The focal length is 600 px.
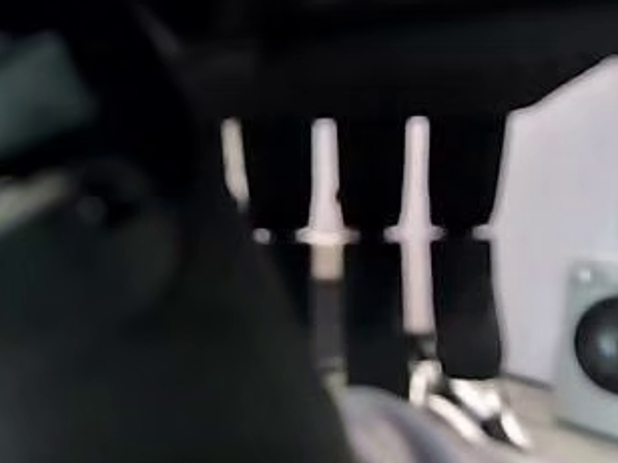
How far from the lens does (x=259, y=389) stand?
76 mm

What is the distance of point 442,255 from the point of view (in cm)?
13.1

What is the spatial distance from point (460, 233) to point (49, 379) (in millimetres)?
89

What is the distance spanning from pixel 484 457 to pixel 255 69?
8.8 cm

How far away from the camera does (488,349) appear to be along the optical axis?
128 millimetres

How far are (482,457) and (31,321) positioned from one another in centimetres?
8.8

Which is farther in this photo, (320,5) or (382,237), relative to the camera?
(382,237)

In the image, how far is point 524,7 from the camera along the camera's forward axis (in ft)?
0.191

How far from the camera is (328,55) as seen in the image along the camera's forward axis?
0.215 ft

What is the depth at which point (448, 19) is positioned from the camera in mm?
60

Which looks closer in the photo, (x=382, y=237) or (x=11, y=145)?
(x=11, y=145)

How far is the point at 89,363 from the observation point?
6.8 centimetres

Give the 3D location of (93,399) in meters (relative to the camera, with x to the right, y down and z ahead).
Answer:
(-0.024, 0.019, 0.069)

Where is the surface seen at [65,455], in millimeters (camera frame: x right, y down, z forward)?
(-28, 26, 72)

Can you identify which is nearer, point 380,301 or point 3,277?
point 3,277

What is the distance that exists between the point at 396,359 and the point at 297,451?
0.068 meters

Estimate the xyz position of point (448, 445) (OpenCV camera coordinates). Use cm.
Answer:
(2.7, 4.1, 11.3)

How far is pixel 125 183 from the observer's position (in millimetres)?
64

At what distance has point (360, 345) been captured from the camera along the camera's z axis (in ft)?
0.467
